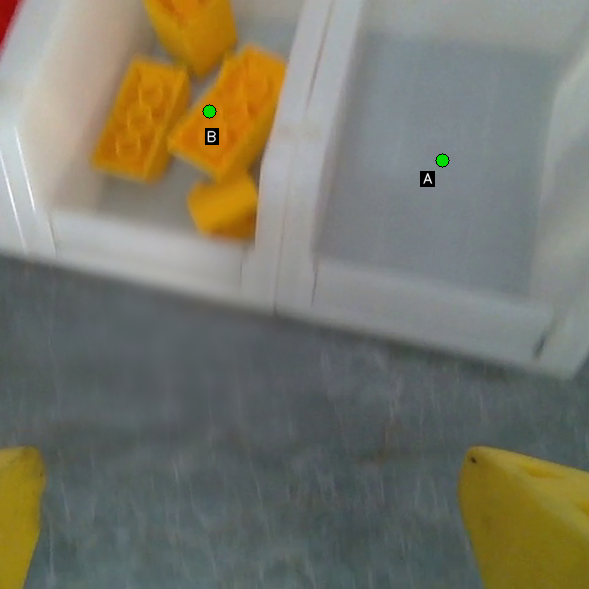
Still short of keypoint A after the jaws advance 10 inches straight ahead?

no

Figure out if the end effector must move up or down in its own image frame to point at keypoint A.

up

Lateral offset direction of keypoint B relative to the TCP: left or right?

left

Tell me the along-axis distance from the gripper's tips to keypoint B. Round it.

7 inches

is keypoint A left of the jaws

no

